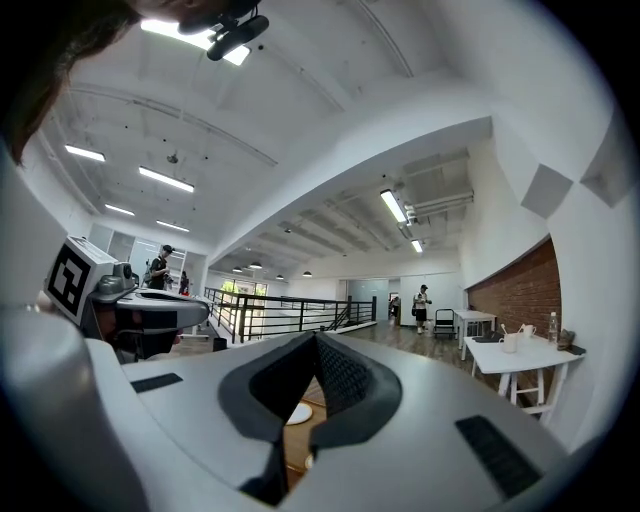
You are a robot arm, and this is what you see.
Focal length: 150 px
Depth comparison between point 452,204 and point 431,145: which is farther?
Point 452,204, I'd say.
Is it the case that point 407,153 lies farther from the camera than point 244,189? True or false?
false
Which is the far one, point 361,200 or point 384,131?
Point 361,200 is farther.
What depth would a depth sensor at the camera report for point 201,338? (in m)
The camera is 2.36 metres from point 201,338.
